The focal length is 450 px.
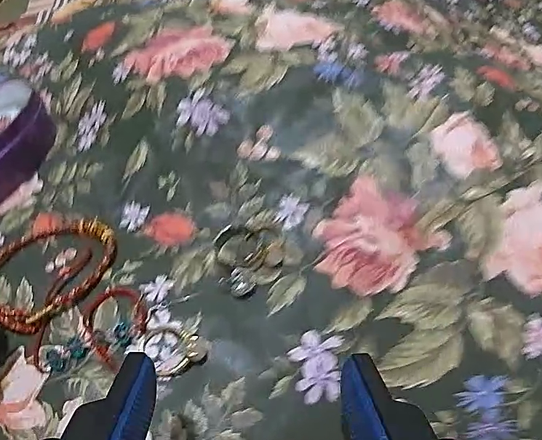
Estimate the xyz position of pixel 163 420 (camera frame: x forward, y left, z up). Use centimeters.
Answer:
(14.2, 3.7, -6.9)

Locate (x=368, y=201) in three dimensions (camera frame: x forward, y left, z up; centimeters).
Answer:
(19.5, -4.3, 0.9)

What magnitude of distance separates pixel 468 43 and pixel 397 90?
268 millimetres

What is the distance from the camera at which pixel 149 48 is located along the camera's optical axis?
0.829 ft

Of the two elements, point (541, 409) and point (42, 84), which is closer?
point (541, 409)

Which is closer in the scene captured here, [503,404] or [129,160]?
[503,404]

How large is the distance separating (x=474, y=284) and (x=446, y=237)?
2.5 cm

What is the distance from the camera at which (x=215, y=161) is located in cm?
21.0

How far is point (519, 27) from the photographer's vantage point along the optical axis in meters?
0.488

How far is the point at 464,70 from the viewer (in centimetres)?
22.2

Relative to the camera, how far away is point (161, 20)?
27.2 cm

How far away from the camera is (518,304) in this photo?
0.441 ft

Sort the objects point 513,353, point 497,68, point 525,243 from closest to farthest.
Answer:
point 513,353
point 525,243
point 497,68

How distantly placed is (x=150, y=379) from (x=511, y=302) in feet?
0.387

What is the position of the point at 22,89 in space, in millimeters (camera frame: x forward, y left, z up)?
(227, 144, 80)

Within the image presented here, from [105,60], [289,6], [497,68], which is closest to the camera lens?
[497,68]

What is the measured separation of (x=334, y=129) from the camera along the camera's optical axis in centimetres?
20.9

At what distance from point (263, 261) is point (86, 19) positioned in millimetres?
261

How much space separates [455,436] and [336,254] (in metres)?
0.093

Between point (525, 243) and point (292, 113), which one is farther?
point (292, 113)

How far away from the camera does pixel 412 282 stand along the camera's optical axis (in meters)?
0.162

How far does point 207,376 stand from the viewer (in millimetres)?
154

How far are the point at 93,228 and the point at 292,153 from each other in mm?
97
